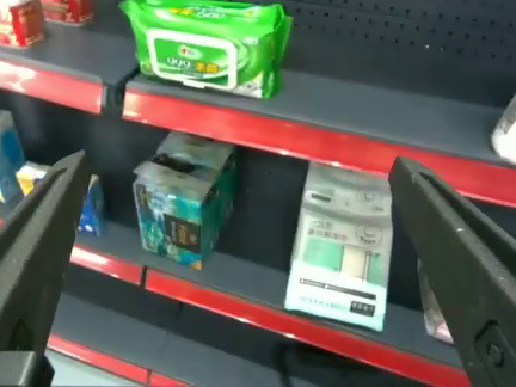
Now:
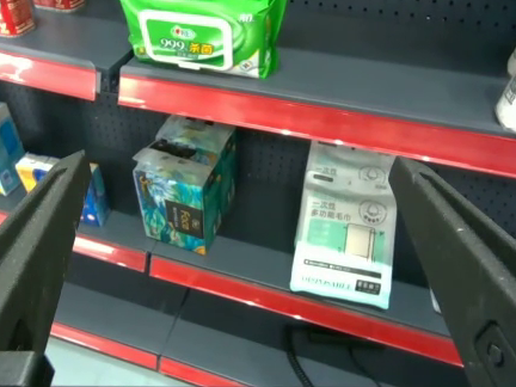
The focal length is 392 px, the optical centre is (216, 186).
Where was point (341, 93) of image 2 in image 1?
[340, 117]
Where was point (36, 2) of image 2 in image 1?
[46, 16]
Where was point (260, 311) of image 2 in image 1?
[254, 328]
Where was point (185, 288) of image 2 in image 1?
[179, 303]
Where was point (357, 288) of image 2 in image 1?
[352, 309]
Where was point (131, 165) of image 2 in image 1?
[132, 178]
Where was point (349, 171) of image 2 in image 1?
[347, 192]
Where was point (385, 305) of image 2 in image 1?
[379, 327]
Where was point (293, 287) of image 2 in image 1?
[287, 305]
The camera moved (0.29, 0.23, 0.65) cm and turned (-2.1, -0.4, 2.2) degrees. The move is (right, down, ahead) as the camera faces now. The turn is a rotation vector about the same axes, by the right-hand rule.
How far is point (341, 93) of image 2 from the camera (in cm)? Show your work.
Same point in image 1: (340, 117)
Lens distortion: small
With the camera's turn undone = (340, 117) rotated by (2.1, 0.4, -2.2) degrees = (341, 97)
Shift in y = 97 - 93 = 4 px, too small to triangulate
Estimated depth: about 46.6 cm
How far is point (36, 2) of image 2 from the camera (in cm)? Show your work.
Same point in image 1: (46, 16)
Lens distortion: small
With the camera's turn undone = (46, 16) rotated by (2.1, 0.4, -2.2) degrees = (40, 6)
Shift in x = 40 - 36 = 4 px, too small to triangulate
Estimated depth: about 64.0 cm
